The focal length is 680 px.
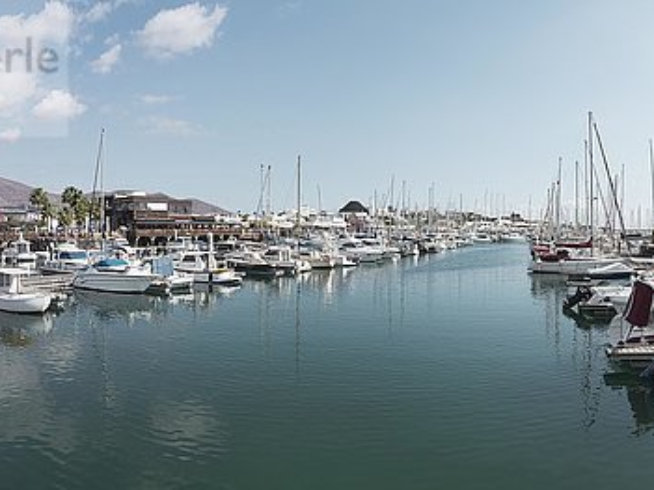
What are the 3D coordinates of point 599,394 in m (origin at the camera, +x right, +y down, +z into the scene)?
(9.29, 5.09, 22.85)

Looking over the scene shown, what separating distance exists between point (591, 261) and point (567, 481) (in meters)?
52.4

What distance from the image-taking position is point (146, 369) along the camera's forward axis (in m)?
27.6

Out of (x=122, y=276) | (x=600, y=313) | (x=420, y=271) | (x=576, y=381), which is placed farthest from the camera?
(x=420, y=271)

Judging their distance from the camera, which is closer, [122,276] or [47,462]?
[47,462]

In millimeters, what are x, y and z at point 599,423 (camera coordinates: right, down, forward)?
(7994, 5256, 19664)

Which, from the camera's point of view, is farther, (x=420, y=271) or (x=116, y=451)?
(x=420, y=271)

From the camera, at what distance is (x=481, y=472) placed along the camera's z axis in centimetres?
1612

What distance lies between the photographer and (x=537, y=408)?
21.3 meters

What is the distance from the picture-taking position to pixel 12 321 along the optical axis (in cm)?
4059

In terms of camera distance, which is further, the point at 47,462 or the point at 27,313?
the point at 27,313

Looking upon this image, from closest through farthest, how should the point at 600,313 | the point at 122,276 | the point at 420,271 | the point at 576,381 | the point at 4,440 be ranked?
the point at 4,440 < the point at 576,381 < the point at 600,313 < the point at 122,276 < the point at 420,271

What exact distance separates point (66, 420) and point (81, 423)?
0.76 metres

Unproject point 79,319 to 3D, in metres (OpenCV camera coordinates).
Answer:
(-15.08, 4.55, 41.74)

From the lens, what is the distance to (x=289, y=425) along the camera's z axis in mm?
19899

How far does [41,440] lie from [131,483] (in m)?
4.53

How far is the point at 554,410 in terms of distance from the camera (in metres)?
20.9

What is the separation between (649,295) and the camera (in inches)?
1046

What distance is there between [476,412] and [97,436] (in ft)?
36.4

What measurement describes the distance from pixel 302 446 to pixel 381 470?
2.68m

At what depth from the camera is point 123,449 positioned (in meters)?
18.0

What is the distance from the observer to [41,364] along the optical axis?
95.0 ft

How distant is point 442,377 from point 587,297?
21268mm
